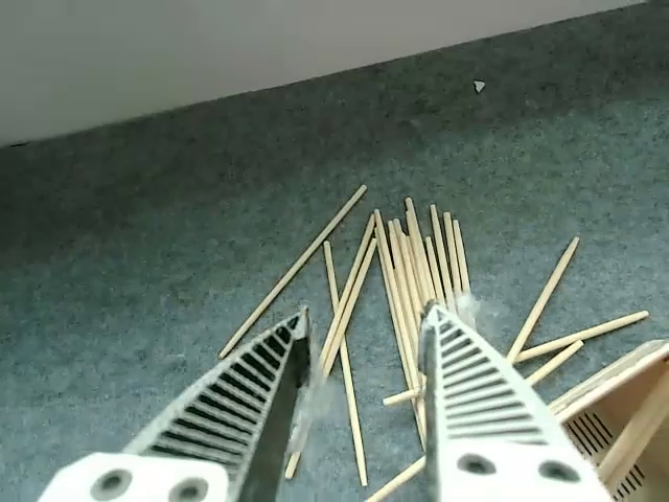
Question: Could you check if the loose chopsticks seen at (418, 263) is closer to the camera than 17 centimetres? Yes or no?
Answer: no

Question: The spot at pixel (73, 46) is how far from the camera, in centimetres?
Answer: roughly 43.4 centimetres

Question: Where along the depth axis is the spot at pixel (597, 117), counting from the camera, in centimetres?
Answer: roughly 39.4 centimetres

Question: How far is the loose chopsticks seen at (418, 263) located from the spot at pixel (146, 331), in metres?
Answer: roughly 0.226 metres

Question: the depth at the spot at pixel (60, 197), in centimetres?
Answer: roughly 44.7 centimetres

